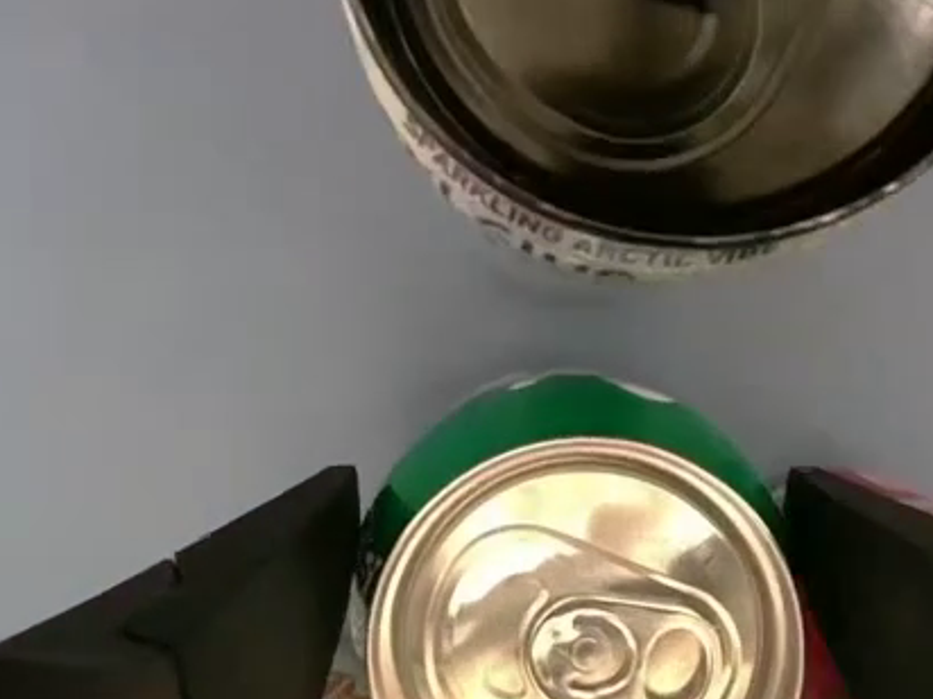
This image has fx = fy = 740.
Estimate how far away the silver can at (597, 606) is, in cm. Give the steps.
True span ≈ 5.1 cm
Edge pixels: (374, 606), (798, 606)
Span in the image = 798 - 374 = 424 px
Depth = focal length * true span / span in the image = 740 * 5.1 / 424 = 8.9 cm
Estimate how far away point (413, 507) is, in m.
0.091
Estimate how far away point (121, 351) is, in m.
0.211
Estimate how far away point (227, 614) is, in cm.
6.6
